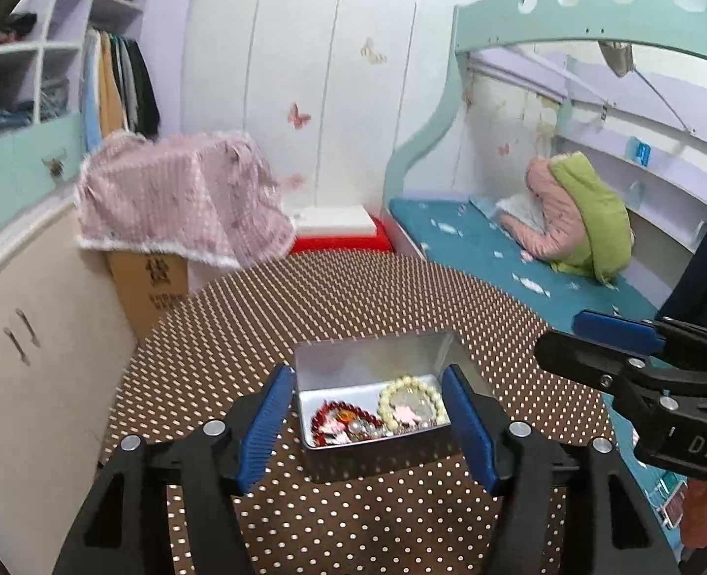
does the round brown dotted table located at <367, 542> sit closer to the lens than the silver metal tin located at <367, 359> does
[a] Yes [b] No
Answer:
a
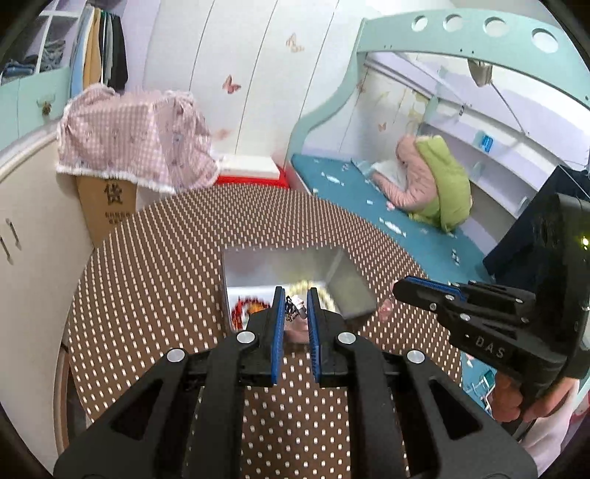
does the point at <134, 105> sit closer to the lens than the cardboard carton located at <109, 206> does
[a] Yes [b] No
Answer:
a
